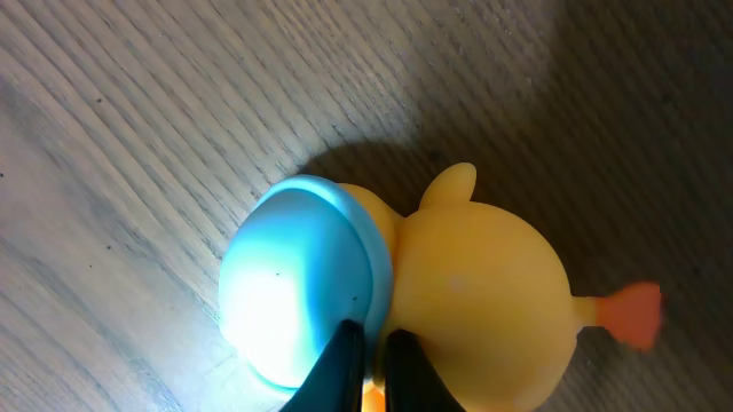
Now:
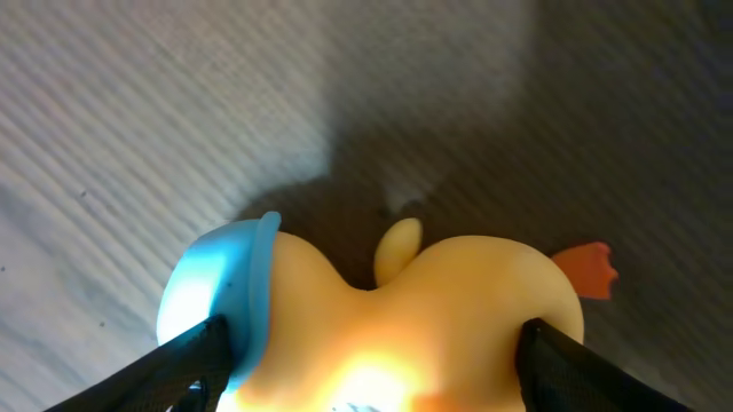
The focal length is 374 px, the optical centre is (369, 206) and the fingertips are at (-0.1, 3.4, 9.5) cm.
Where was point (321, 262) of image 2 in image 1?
[379, 204]
